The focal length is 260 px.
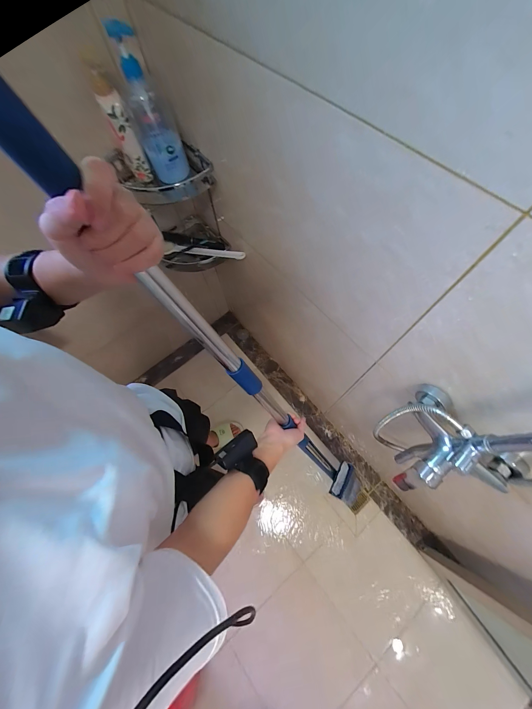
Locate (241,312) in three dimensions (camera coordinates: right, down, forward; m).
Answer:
(-0.115, -0.196, 1.233)

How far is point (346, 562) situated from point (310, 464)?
1.277 feet

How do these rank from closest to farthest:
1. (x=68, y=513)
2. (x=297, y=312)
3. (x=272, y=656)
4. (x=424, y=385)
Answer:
(x=68, y=513) < (x=424, y=385) < (x=297, y=312) < (x=272, y=656)

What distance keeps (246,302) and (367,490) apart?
988 mm

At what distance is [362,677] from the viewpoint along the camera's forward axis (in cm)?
95.7

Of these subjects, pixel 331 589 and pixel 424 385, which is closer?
pixel 424 385

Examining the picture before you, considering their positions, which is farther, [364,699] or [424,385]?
[364,699]

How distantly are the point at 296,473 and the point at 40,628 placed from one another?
1.149m

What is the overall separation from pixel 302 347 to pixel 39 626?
3.064 ft

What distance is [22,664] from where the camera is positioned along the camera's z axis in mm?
133

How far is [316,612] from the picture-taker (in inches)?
40.25

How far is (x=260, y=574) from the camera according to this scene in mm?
1062

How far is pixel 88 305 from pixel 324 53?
98.0cm

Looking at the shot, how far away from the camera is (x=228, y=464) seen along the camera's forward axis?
407mm

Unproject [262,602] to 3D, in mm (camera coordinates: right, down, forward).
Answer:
(-14, 969, 1022)

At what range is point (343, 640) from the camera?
997 mm

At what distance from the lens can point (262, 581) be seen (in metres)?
1.054

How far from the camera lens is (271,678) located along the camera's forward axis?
96.5 centimetres

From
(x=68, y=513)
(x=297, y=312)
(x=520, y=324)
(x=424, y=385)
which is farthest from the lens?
(x=297, y=312)

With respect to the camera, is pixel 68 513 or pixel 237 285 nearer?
pixel 68 513

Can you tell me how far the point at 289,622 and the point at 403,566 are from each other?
0.492m

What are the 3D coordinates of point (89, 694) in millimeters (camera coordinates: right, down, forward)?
(-96, 184, 142)

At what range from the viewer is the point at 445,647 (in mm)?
975
